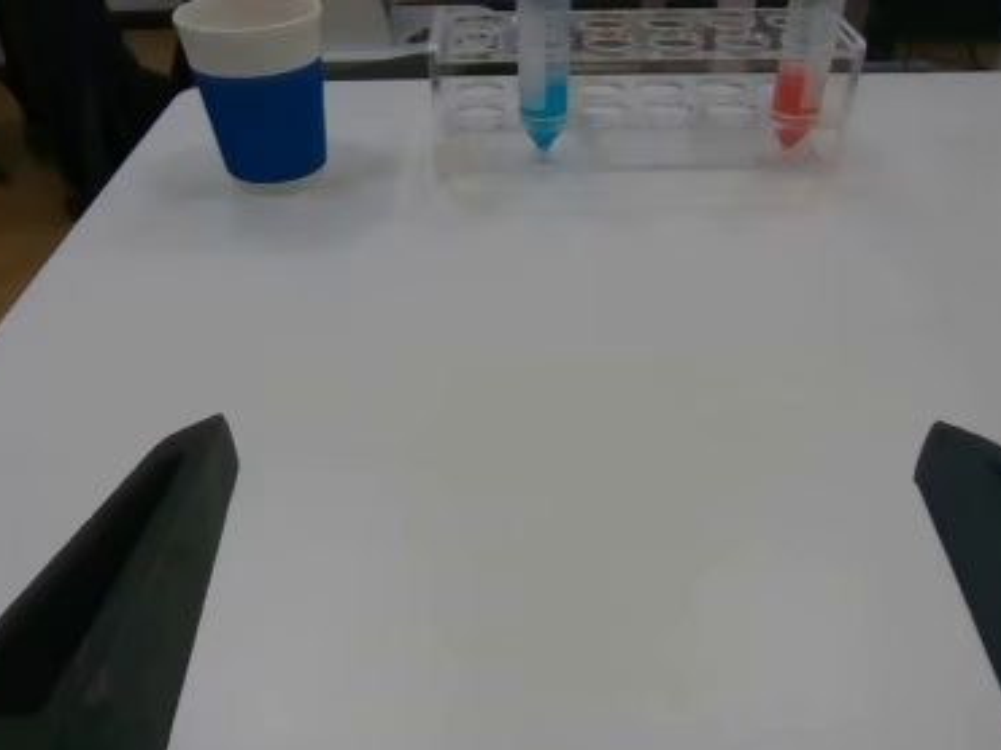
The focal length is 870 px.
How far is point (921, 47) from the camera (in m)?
2.843
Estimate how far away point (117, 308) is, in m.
0.417
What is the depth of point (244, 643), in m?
0.274
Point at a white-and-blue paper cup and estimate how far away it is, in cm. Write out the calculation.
Location: (249, 39)
Opposite edges: (203, 94), (322, 94)
Size in the image = 322 − 203 = 119 px
Real size ≈ 6.2 cm
Distance = focal length × real size ÷ size in the image = 870 × 6.2 ÷ 119 = 45.3 cm
